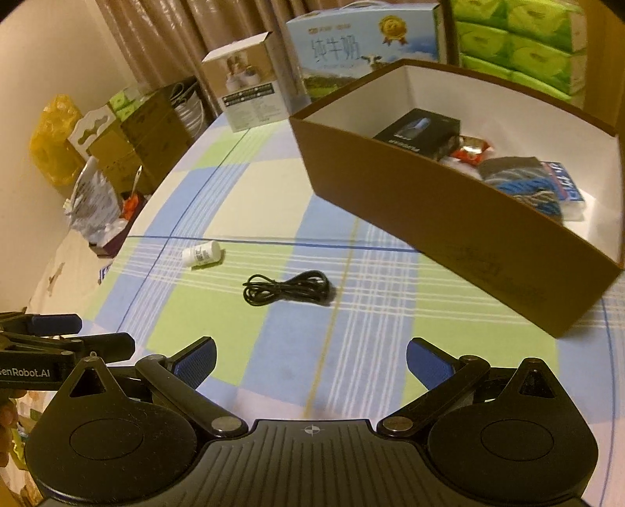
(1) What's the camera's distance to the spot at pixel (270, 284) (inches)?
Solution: 11.8 in
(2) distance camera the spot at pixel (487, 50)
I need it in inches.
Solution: 14.3 in
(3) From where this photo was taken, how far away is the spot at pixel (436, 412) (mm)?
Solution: 61 mm
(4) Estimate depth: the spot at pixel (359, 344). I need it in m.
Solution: 0.255 m
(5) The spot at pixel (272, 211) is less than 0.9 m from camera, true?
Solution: Yep
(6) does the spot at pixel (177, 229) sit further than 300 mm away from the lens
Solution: Yep
